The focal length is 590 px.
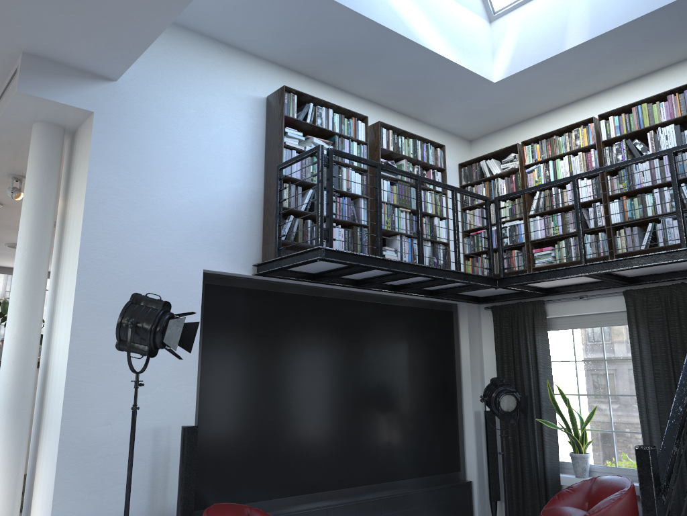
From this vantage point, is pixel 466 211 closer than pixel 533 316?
No

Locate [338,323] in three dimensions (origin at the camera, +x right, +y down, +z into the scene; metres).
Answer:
(-0.05, 0.87, 5.83)

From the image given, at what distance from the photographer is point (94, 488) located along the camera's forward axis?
403cm

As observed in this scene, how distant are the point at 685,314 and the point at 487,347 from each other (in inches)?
88.0

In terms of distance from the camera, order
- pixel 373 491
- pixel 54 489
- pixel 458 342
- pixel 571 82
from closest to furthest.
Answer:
1. pixel 54 489
2. pixel 373 491
3. pixel 571 82
4. pixel 458 342

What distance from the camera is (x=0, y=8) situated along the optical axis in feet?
12.4

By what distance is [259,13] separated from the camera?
498 cm

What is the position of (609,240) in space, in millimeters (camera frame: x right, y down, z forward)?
(2581, 65, 5768)

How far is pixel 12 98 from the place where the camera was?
4.30m

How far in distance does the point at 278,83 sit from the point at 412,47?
132 centimetres

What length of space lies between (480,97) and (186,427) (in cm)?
445

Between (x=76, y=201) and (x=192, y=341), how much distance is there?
1.52 meters

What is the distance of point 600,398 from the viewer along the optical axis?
6005mm

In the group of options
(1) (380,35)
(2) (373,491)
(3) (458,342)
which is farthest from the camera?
(3) (458,342)

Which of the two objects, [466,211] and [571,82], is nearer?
[571,82]

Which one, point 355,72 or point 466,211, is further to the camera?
point 466,211

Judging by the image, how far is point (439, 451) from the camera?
20.9 feet

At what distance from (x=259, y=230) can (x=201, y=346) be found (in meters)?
1.13

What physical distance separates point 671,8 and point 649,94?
1.17 m

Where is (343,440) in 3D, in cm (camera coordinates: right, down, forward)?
(0, 194, 560)

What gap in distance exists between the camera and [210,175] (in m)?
5.07

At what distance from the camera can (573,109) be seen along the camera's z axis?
657 centimetres

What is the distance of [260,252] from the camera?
207 inches
